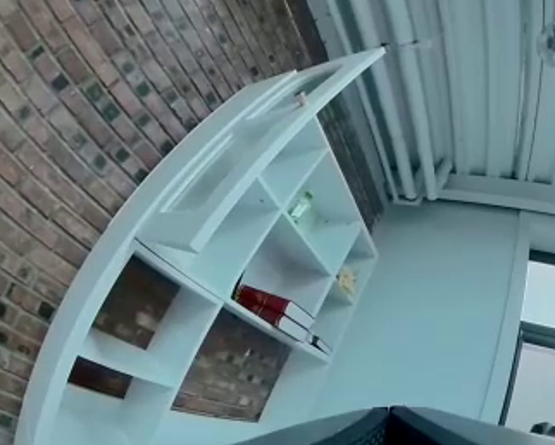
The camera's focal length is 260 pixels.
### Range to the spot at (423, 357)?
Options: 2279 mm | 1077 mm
1077 mm

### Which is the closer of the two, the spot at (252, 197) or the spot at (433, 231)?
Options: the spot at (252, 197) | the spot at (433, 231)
the spot at (252, 197)

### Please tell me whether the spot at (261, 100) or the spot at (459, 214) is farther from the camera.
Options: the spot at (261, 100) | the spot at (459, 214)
the spot at (459, 214)

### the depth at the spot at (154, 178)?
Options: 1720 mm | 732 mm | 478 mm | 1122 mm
732 mm

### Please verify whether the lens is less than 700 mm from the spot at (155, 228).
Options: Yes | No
Yes

